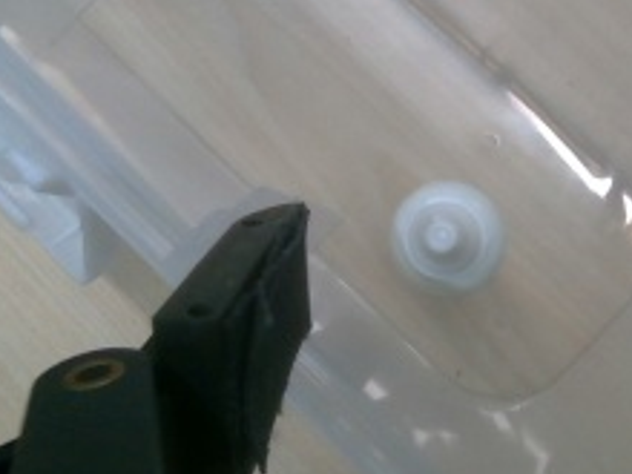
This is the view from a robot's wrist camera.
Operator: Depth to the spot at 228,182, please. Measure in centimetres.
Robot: 23cm
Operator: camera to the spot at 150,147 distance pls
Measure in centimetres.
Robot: 23cm
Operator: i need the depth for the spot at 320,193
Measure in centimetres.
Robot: 22cm
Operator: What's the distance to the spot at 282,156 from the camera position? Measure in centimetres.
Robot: 22cm
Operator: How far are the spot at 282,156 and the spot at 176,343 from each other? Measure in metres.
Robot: 0.16m
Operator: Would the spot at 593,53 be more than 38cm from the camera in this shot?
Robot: nope
